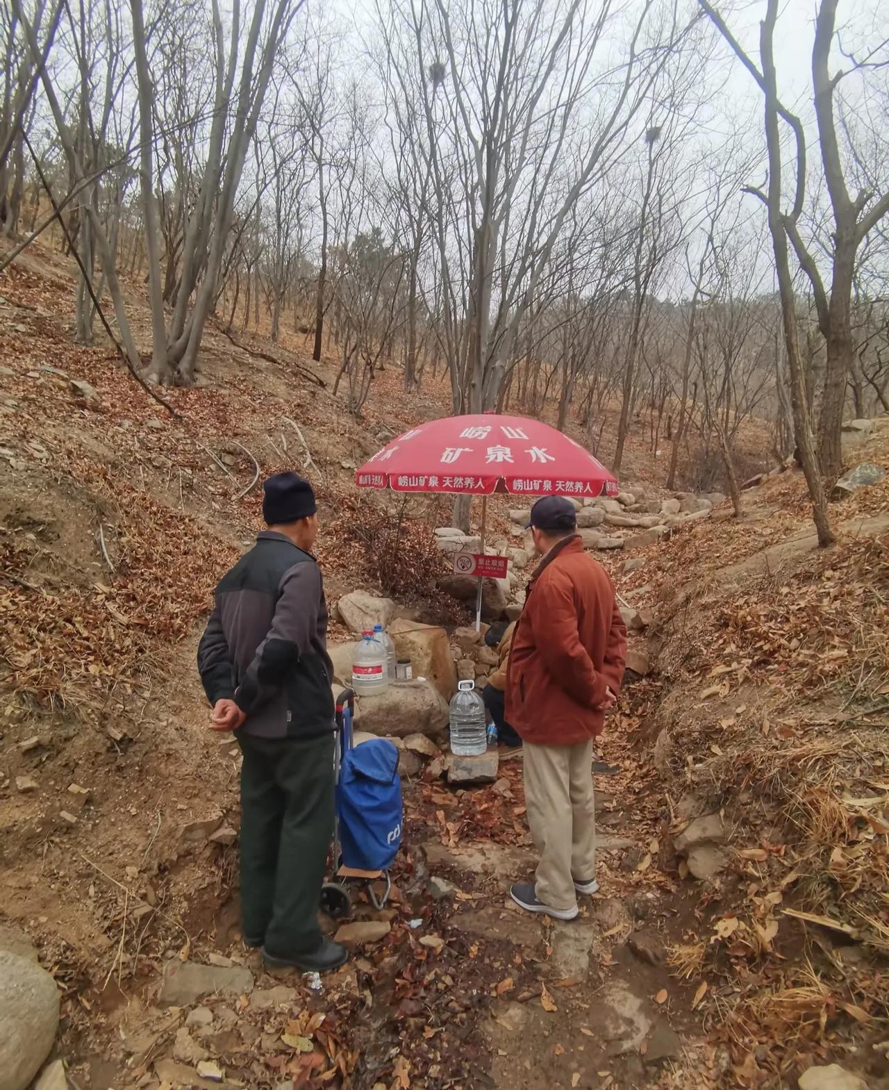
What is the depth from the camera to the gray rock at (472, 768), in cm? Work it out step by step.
Edge pixels: (446, 772), (498, 765)
True size across the view ≈ 35.4 cm
Apparent size = √((498 − 446)² + (772 − 765)²) = 52 px
Focal length ≈ 640 px
Depth = focal length × true size ÷ apparent size = 640 × 35.4 ÷ 52 = 435.7 cm
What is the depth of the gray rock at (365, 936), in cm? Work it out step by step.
Edge pixels: (334, 939), (390, 924)
True size across the view ≈ 26.6 cm
Apparent size = √((390 − 334)² + (939 − 924)²) = 58 px
Depth = focal length × true size ÷ apparent size = 640 × 26.6 ÷ 58 = 293.5 cm
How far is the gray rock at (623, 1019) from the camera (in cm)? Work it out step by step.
Edge pixels: (622, 983), (622, 1054)
True size across the view ≈ 28.0 cm
Apparent size = 1054 − 983 = 71 px
Depth = focal length × true size ÷ apparent size = 640 × 28.0 ÷ 71 = 252.4 cm
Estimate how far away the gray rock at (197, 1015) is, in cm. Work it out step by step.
Edge pixels: (186, 1016), (213, 1016)
True size across the view ≈ 10.4 cm
Apparent size = 213 − 186 = 27 px
Depth = focal length × true size ÷ apparent size = 640 × 10.4 ÷ 27 = 246.5 cm
